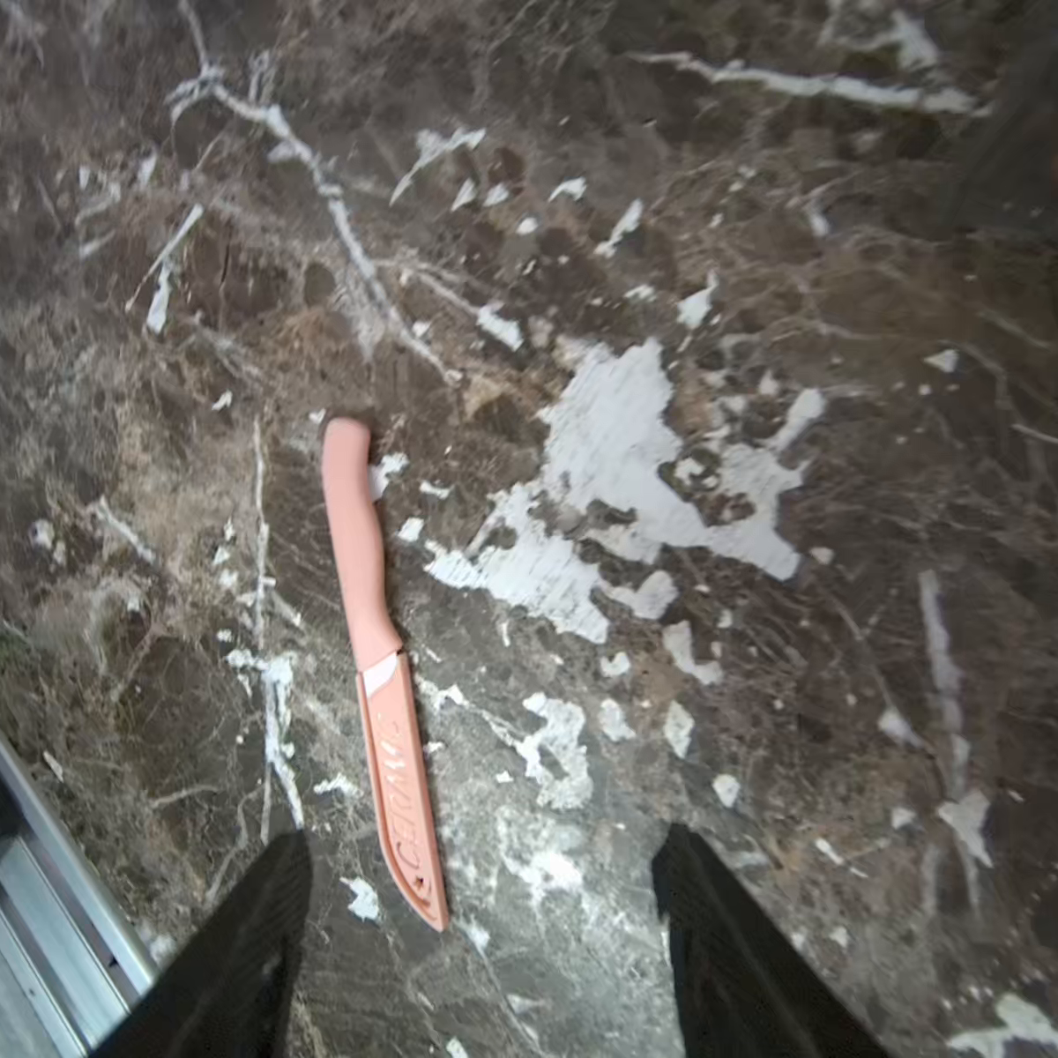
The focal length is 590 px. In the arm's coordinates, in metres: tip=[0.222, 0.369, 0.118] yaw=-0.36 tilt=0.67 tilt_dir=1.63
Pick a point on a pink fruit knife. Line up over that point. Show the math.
Pink fruit knife: pixel (383, 666)
Going straight down, the gripper lands at: (583, 743)
Offset right in the image ≈ -0.069 m
Offset up in the image ≈ 0.022 m
Image right, in the arm's axes = (cos(yaw), sin(yaw)) = (cos(-0.36), sin(-0.36)) = (0.936, -0.352)
Image up, in the arm's axes = (-sin(yaw), cos(yaw)) = (0.352, 0.936)
Move = offset right · image right + offset up · image up = -0.069 · (0.936, -0.352) + 0.022 · (0.352, 0.936) = (-0.057, 0.045) m
Target = tip + move = (0.222, 0.369) + (-0.057, 0.045) = (0.165, 0.414) m
Length of the move = √((-0.057)² + 0.045²) = 0.073 m
Lined up before the move (within 0.02 m)? 0.073 ≥ 0.02, so no
